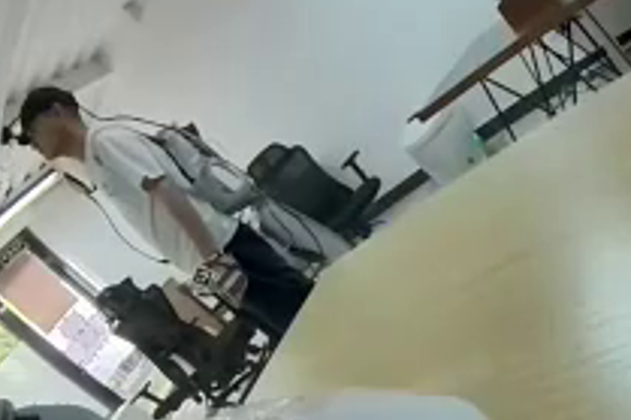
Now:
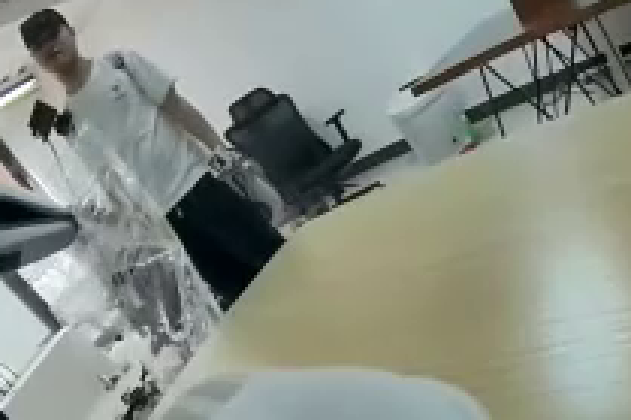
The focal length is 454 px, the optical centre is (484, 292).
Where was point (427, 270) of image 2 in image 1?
[458, 290]
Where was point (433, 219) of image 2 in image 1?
[457, 237]
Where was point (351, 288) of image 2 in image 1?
[385, 321]
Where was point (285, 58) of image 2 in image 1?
[291, 109]
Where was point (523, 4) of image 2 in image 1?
[512, 11]
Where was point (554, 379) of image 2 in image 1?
[608, 384]
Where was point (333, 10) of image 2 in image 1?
[329, 54]
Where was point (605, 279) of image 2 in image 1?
out of view
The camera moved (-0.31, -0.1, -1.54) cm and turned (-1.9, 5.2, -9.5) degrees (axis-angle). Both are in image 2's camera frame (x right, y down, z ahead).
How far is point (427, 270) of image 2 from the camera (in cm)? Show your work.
Match in image 1: (458, 290)
Lens distortion: small
With the camera's turn undone = (458, 290) rotated by (1.9, -5.2, 9.5) degrees = (418, 267)
Disparity in x = 418 − 427 = -9 px, too small to triangulate
Depth by eye ≈ 31.1 cm
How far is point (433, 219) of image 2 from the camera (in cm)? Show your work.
Match in image 1: (457, 237)
Lens distortion: small
With the camera's turn undone = (457, 237) rotated by (1.9, -5.2, 9.5) degrees = (426, 214)
Disparity in x = 426 − 433 = -7 px, too small to triangulate
Depth by eye ≈ 37.2 cm
